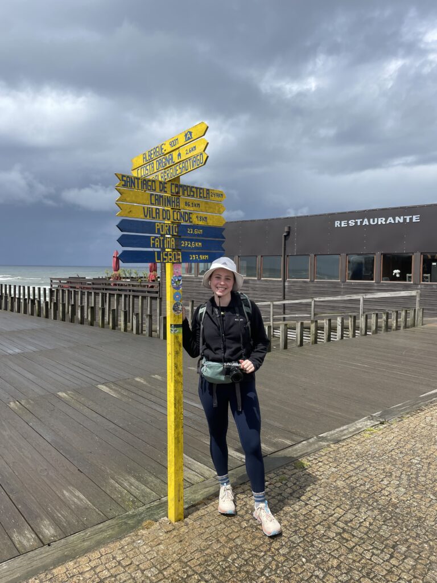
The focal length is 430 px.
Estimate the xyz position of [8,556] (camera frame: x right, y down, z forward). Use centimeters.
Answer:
(-123, 156, 254)

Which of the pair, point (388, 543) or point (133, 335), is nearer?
point (388, 543)

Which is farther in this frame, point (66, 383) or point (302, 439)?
point (66, 383)

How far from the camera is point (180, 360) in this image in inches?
118

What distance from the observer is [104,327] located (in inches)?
482

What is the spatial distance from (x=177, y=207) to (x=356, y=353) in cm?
682

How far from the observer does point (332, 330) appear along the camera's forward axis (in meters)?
14.0

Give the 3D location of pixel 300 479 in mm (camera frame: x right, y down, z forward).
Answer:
(659, 1519, 3488)

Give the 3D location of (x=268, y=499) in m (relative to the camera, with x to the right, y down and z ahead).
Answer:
(0.37, 1.53, 3.19)

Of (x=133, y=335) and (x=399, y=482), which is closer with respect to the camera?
(x=399, y=482)

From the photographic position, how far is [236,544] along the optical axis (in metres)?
2.64

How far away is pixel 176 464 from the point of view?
9.57 feet

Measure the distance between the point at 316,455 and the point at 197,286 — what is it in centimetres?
1827

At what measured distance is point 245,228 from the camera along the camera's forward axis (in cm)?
2166

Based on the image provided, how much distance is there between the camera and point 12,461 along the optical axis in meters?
3.74

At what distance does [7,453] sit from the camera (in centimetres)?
390

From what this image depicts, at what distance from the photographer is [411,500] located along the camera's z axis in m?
3.21

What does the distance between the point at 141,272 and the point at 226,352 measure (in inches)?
1245

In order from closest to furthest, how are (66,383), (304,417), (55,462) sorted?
(55,462)
(304,417)
(66,383)

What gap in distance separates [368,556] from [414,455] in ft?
5.63

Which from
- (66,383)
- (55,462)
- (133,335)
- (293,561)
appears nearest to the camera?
(293,561)

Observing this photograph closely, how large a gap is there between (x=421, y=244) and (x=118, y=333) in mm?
12051

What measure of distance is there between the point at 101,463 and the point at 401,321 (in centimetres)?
1136
